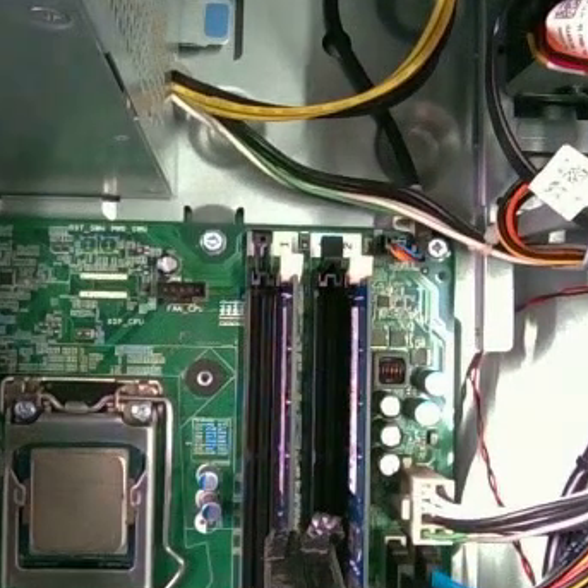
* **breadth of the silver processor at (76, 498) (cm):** 3.0
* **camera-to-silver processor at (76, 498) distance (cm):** 20.6
